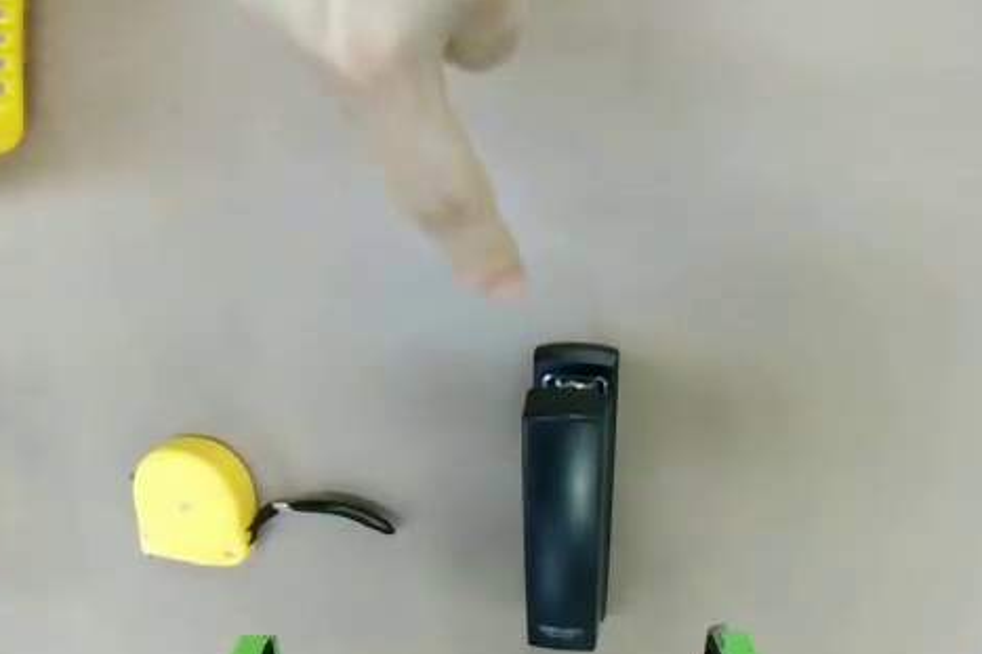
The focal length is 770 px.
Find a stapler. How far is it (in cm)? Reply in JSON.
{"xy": [568, 495], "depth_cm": 25.4}
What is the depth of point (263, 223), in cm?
29.9
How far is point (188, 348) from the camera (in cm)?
32.4
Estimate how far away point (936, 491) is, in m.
0.277
